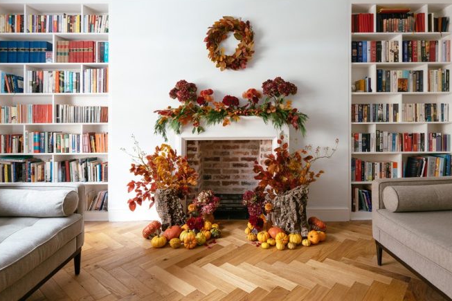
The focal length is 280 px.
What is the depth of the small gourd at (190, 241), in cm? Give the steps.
Endpoints: (190, 231), (190, 249)
True size ≈ 15.4 cm
Size in pixels = 249 - 231 = 18 px
Distance = focal length * true size / size in pixels = 280 * 15.4 / 18 = 239.6 cm
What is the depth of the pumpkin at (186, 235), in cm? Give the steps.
Endpoints: (179, 239), (194, 232)
True size ≈ 14.7 cm
Size in pixels = sqrt((194 - 179)^2 + (239 - 232)^2) = 17 px
Distance = focal length * true size / size in pixels = 280 * 14.7 / 17 = 242.1 cm
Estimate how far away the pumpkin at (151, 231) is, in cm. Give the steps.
Endpoints: (142, 234), (161, 224)
True size ≈ 20.5 cm
Size in pixels = sqrt((161 - 142)^2 + (234 - 224)^2) = 21 px
Distance = focal length * true size / size in pixels = 280 * 20.5 / 21 = 273.3 cm
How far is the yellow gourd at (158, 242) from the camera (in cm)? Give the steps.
Endpoints: (150, 241), (167, 241)
True size ≈ 14.9 cm
Size in pixels = 167 - 150 = 17 px
Distance = focal length * true size / size in pixels = 280 * 14.9 / 17 = 245.4 cm
